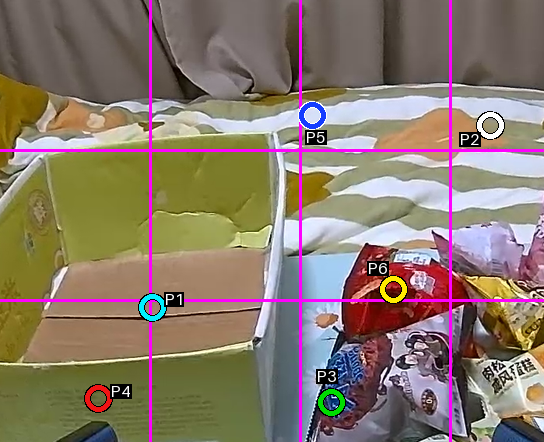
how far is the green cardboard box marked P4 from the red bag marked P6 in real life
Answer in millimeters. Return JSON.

{"result_mm": 228}

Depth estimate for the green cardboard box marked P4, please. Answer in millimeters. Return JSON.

{"result_mm": 320}

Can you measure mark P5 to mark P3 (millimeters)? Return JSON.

{"result_mm": 1029}

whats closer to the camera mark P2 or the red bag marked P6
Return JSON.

{"result": "red bag marked P6"}

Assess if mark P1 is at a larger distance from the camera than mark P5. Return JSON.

{"result": false}

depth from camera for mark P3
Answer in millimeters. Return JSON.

{"result_mm": 375}

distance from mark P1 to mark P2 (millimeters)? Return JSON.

{"result_mm": 970}

